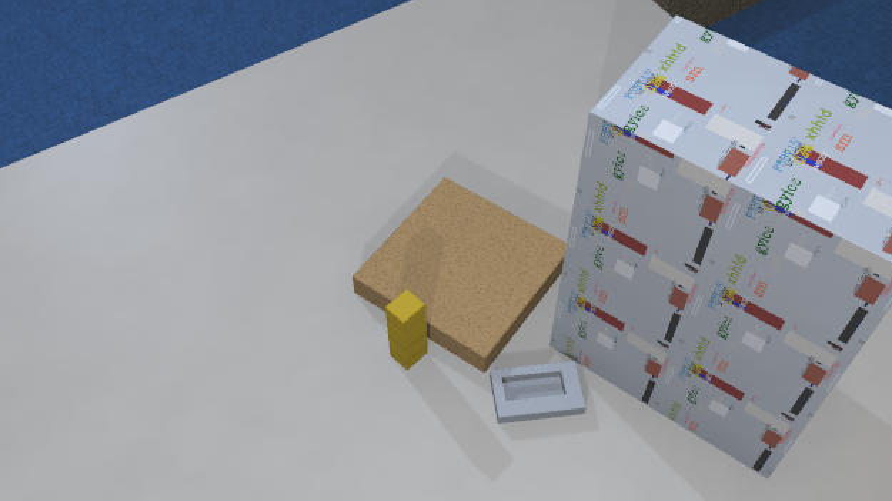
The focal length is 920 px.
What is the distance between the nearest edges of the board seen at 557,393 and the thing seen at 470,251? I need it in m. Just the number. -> 0.005
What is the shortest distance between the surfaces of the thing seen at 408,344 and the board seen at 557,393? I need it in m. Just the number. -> 0.051
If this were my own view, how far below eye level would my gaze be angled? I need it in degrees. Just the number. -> 54
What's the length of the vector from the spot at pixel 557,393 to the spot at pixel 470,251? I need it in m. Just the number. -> 0.131
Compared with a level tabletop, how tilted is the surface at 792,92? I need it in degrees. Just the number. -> 0
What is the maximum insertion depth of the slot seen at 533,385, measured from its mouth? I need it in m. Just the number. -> 0.009
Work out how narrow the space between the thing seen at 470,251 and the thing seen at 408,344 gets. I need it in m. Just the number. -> 0.007
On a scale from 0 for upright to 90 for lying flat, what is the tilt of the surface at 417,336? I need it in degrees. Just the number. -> 0
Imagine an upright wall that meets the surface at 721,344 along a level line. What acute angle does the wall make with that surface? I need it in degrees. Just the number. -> 0
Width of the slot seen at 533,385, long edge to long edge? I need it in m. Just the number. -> 0.019
